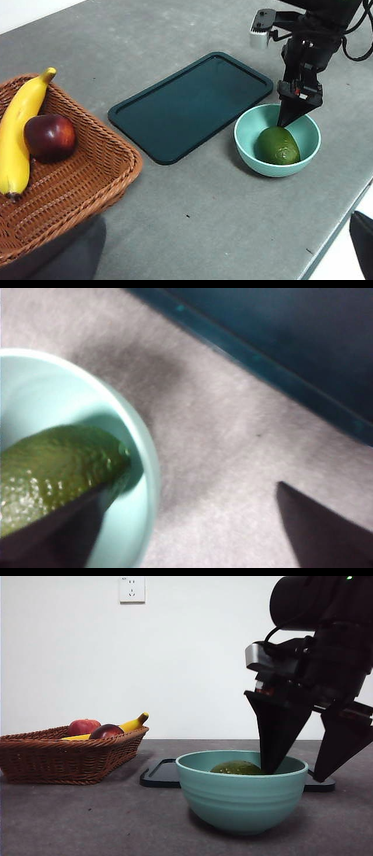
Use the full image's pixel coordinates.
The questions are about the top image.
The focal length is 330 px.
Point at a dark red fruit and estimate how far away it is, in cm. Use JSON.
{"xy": [49, 137], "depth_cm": 44.2}
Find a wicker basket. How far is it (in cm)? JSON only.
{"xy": [78, 179], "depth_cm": 46.2}
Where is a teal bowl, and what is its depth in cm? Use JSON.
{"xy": [245, 123], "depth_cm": 49.1}
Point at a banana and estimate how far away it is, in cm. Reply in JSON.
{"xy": [16, 138], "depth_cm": 45.3}
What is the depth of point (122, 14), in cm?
79.2
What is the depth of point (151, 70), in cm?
64.5
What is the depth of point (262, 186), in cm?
46.8
